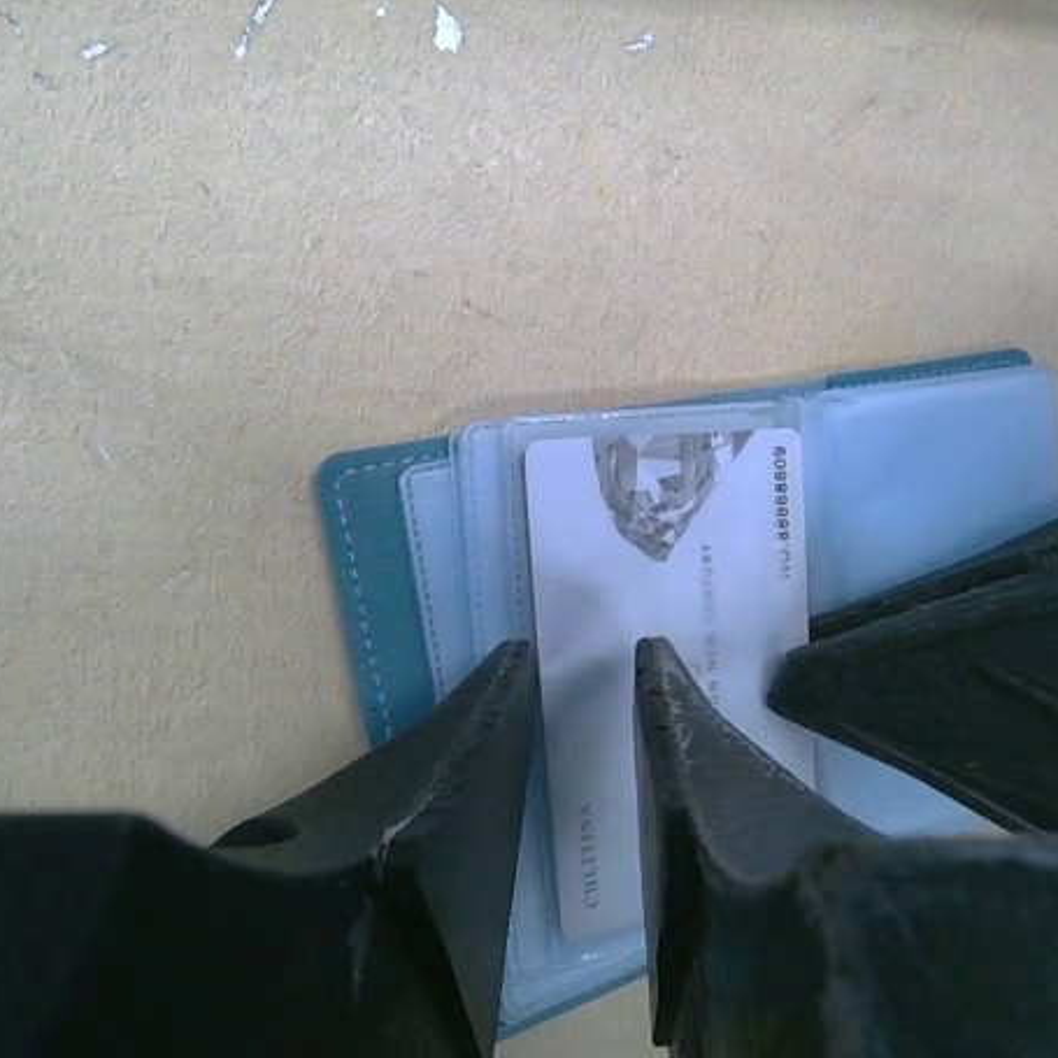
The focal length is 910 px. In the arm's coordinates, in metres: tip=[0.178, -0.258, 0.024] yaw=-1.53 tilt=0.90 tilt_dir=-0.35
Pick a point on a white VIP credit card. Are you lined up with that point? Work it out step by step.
White VIP credit card: pixel (668, 535)
Going straight down, the gripper lands at: (562, 652)
Offset right in the image ≈ 0.020 m
Offset up in the image ≈ 0.019 m
Image right, in the arm's axes = (cos(yaw), sin(yaw)) = (cos(-1.53), sin(-1.53)) = (0.041, -0.999)
Image up, in the arm's axes = (-sin(yaw), cos(yaw)) = (0.999, 0.041)
Move = offset right * image right + offset up * image up = 0.020 * (0.041, -0.999) + 0.019 * (0.999, 0.041) = (0.020, -0.019) m
Goal = tip + move = (0.178, -0.258) + (0.020, -0.019) = (0.198, -0.277) m
Distance to move = sqrt(0.020^2 + (-0.019)^2) = 0.028 m
Lined up (within 0.02 m)? 0.028 >= 0.02, so no
